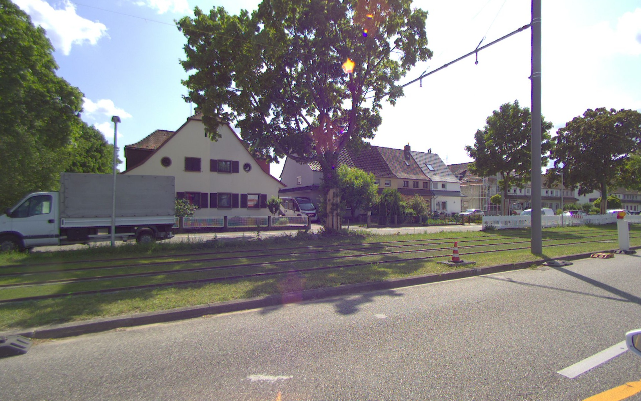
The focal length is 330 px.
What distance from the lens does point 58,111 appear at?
12.0 meters

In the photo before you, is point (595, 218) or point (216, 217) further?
point (595, 218)

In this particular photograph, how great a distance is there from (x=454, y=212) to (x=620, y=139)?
56.9 ft

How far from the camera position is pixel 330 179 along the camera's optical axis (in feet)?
58.9

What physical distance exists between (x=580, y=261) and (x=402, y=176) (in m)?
35.8

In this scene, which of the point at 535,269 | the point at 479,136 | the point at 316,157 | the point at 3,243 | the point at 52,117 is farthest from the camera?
the point at 479,136

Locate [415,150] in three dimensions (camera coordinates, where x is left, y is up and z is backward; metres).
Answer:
(-14.65, 7.91, -51.98)

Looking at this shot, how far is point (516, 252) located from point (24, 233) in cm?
1651

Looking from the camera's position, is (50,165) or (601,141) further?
(601,141)

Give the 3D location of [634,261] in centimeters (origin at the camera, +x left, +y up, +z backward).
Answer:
(-891, -161, -939)

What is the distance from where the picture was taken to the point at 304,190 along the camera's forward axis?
38.7 metres

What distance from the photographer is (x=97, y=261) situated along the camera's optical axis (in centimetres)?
921

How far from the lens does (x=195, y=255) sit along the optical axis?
1026 centimetres

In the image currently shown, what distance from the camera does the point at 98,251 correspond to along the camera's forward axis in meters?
10.7

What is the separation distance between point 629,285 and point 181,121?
27832mm

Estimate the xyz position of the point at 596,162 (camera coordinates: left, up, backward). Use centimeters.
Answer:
(-2868, 410, -3442)

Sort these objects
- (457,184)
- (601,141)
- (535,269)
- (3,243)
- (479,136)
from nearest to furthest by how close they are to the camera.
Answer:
(535,269)
(3,243)
(479,136)
(601,141)
(457,184)

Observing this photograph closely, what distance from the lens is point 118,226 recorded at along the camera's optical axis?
12.9m

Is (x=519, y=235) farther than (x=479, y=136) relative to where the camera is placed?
No

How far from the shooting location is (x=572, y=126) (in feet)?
115

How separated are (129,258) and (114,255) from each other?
1022 millimetres

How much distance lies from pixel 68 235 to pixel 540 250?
1645 centimetres

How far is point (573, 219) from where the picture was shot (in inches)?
1209
